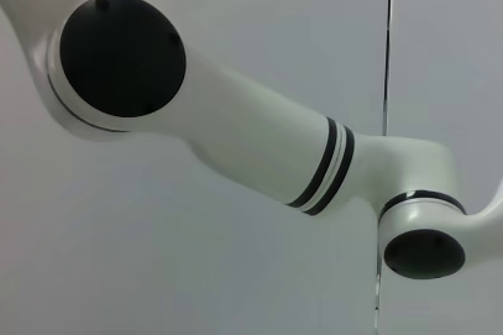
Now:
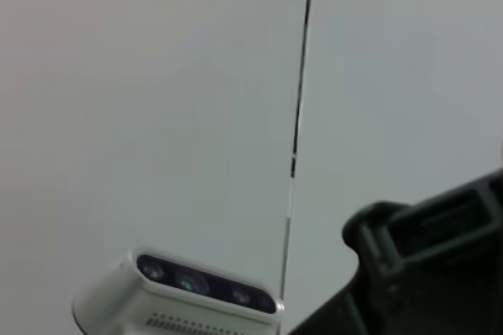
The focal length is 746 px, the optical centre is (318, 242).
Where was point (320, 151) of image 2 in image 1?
[413, 35]
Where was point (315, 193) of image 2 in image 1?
[410, 74]
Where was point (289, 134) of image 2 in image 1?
[384, 20]
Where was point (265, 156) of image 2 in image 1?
[363, 43]
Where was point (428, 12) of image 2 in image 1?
out of view
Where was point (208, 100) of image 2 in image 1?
out of view
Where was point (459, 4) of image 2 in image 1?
out of view
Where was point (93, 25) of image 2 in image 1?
out of view
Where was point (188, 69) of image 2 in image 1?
out of view
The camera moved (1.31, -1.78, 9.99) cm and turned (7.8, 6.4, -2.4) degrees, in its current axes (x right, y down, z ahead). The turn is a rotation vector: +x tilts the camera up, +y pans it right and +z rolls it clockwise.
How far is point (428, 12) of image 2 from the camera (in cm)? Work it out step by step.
Same point in image 1: out of view, so can't triangulate
Depth by eye ≈ 67.6 cm
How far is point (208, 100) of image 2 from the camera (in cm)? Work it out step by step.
Same point in image 1: out of view, so can't triangulate
Depth by eye ≈ 66.7 cm
